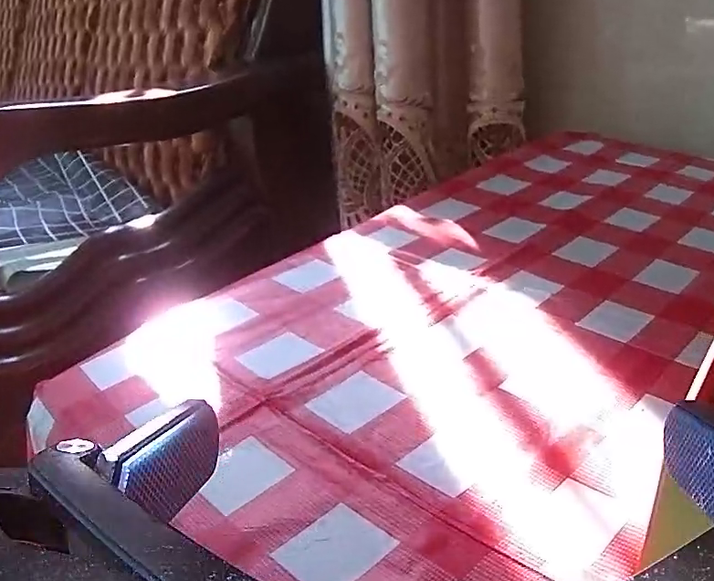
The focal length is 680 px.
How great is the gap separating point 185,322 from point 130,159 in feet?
2.143

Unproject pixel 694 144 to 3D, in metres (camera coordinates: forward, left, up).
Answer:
(0.573, -0.314, 0.134)

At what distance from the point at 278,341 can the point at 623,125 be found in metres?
0.452

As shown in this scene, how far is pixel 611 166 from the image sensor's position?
531 mm

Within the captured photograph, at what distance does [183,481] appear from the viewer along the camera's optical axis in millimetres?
118

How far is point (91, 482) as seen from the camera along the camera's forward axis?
8.8 centimetres

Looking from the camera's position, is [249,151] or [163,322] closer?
[163,322]

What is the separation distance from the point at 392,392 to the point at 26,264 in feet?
1.767

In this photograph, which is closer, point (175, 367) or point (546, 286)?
point (175, 367)

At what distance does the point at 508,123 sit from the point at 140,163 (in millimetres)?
527

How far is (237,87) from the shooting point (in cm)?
68.4

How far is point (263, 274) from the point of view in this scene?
1.349 feet

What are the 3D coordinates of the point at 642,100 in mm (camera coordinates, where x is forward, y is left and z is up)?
(597, -272, 182)

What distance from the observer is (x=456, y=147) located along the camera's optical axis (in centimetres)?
67.4

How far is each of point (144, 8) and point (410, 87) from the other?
496mm

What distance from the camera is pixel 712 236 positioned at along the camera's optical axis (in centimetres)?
39.8

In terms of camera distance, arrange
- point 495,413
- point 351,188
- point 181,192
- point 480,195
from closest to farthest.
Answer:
1. point 495,413
2. point 480,195
3. point 351,188
4. point 181,192

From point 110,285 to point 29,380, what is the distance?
135 millimetres

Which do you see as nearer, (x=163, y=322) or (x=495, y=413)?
(x=495, y=413)

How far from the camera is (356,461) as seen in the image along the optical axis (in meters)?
0.257

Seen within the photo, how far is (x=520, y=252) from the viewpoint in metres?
0.401

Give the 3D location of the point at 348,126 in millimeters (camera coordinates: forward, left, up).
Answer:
(680, 10, 165)

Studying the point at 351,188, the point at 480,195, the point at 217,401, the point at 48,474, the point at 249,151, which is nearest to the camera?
the point at 48,474
